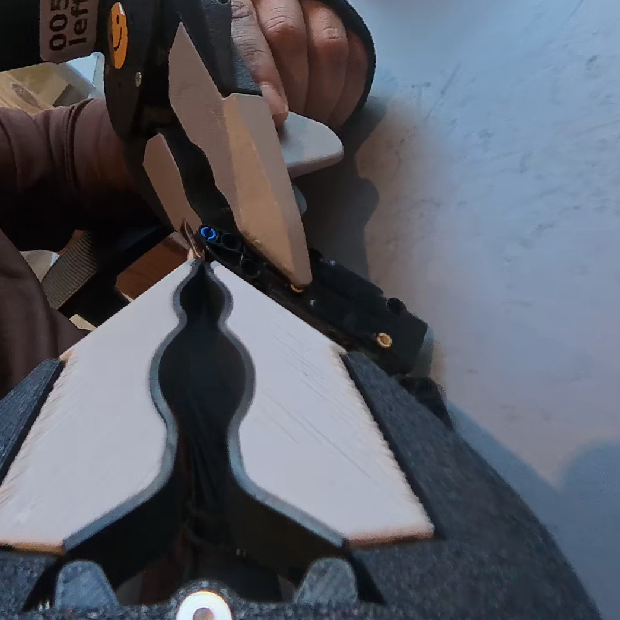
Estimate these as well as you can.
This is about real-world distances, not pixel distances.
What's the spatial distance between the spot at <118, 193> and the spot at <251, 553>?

~36.0 cm

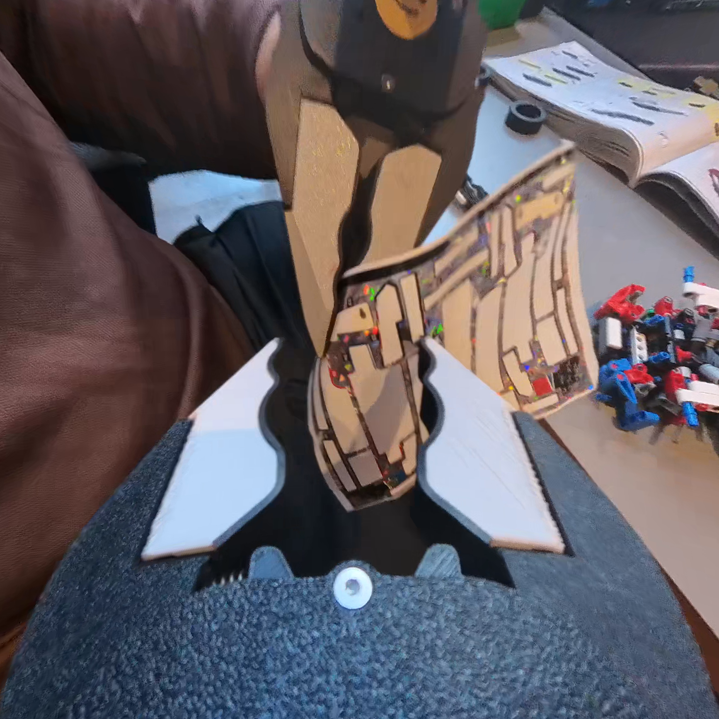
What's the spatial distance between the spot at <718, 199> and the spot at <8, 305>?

~54.6 cm

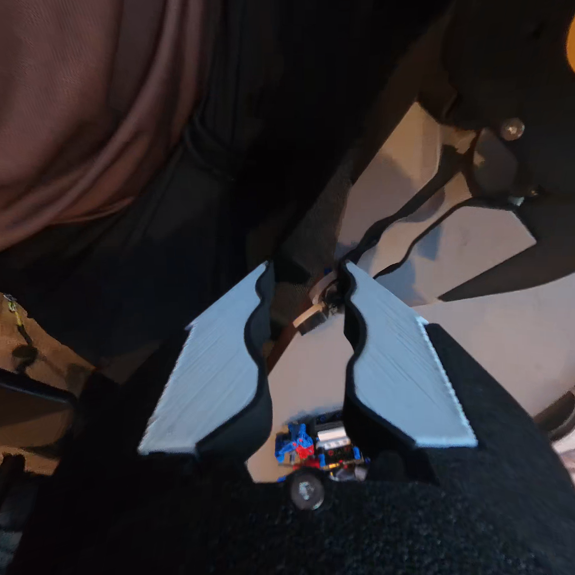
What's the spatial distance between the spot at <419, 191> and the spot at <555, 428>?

~35.4 cm

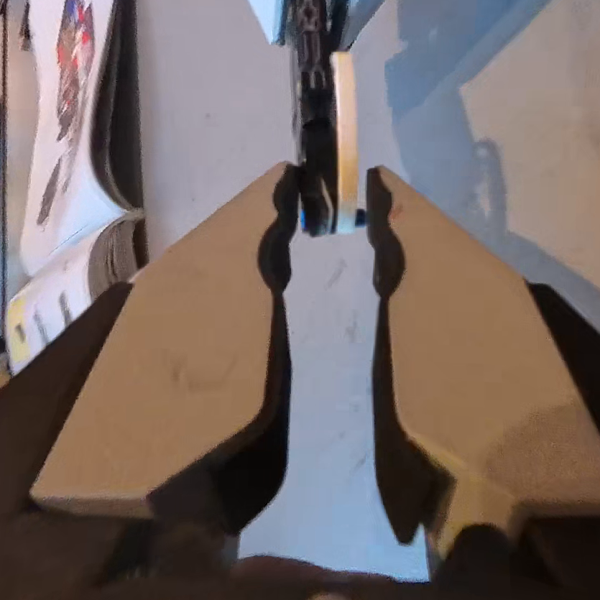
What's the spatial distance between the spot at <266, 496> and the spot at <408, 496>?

~1.9 cm

